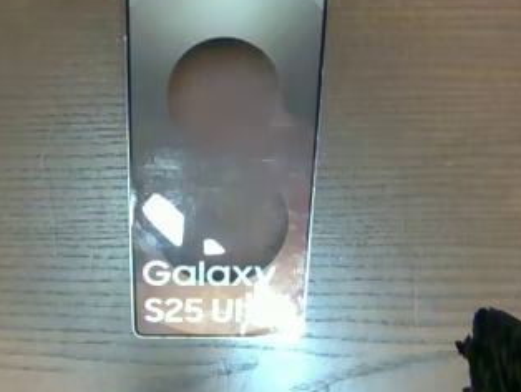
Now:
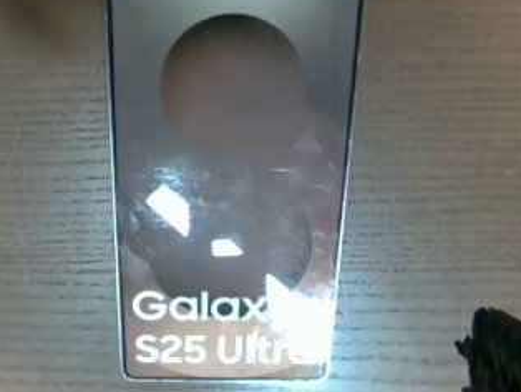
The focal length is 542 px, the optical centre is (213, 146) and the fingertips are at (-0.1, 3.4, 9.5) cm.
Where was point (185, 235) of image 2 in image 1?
[185, 215]
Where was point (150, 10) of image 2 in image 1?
[159, 34]
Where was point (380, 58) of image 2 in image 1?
[341, 72]
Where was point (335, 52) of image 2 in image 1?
[305, 68]
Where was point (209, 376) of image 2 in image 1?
[206, 333]
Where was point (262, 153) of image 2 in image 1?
[248, 148]
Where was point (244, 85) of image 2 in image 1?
[233, 93]
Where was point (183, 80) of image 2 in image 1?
[185, 90]
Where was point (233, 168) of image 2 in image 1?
[225, 159]
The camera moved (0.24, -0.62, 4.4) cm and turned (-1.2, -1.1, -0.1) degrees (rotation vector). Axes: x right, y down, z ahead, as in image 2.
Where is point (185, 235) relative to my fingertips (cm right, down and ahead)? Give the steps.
In image 1: (185, 215)
Lens distortion: small
Corrected for the turn = (185, 215) rotated by (1.2, 1.1, 0.1) degrees = (195, 203)
Parallax in y = 203 - 235 = -32 px
Pixels from centre = 203 - 146 = 57 px
Depth = (focal length * move down - pixels from centre * move ahead) / parallax = (542 * (-0.62) - 57 * 4.4) / (-32) = (-336.04 - 250.8) / (-32) = -586.84 / (-32) = 18.3 cm
Right of the camera = (x - centre x) * depth / focal length = (185 - 213) * 18.3 / 542 = -0.9 cm
Down from the camera = (y - centre y) * depth / focal length = (235 - 146) * 18.3 / 542 = 3.0 cm
Offset = (right, down, depth) - fingertips = (-0.9, 3.0, 18.3) - (-0.1, 3.4, 9.5) = (-0.8, -0.4, 8.8) cm
Would the fingertips close on that exact spot? no
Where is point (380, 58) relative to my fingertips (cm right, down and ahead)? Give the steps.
In image 1: (341, 72)
Lens distortion: small
Corrected for the turn = (341, 72) rotated by (1.2, 1.1, 0.1) degrees = (353, 60)
Parallax in x = 353 - 380 = -27 px
Pixels from centre = 353 - 213 = 140 px
Depth = (focal length * move right - pixels from centre * move ahead) / parallax = (542 * 0.24 - 140 * 4.4) / (-27) = (130.08 - 616) / (-27) = -485.92 / (-27) = 18.0 cm
Right of the camera = (x - centre x) * depth / focal length = (380 - 213) * 18.0 / 542 = 5.5 cm
Down from the camera = (y - centre y) * depth / focal length = (58 - 146) * 18.0 / 542 = -2.9 cm
Offset = (right, down, depth) - fingertips = (5.5, -2.9, 18.0) - (-0.1, 3.4, 9.5) = (5.6, -6.3, 8.5) cm
Would the fingertips close on that exact spot? no
